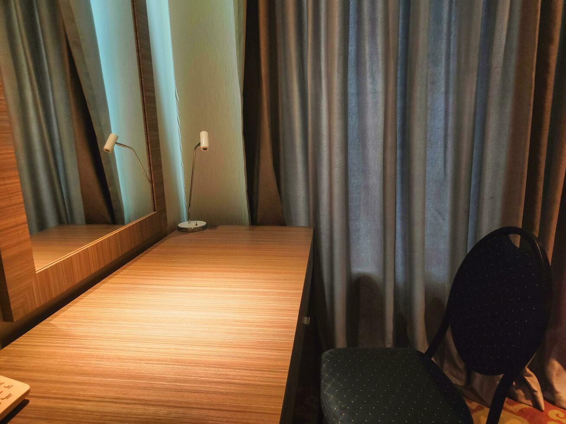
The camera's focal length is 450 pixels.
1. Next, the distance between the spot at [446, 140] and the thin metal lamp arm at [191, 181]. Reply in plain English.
About 1.02m apart.
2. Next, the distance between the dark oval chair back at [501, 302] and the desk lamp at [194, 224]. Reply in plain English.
About 1.17m apart.
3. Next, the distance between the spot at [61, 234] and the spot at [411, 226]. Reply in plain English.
About 1.27m apart.
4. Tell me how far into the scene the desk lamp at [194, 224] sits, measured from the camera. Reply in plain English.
That's 1.88m.
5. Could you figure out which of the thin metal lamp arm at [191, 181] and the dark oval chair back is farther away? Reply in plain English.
Farther: the thin metal lamp arm
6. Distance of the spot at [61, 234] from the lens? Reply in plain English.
Maybe 1.21m.
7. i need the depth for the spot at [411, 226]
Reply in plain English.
1.82m, roughly.
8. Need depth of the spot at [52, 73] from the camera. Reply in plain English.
Maybe 1.16m.
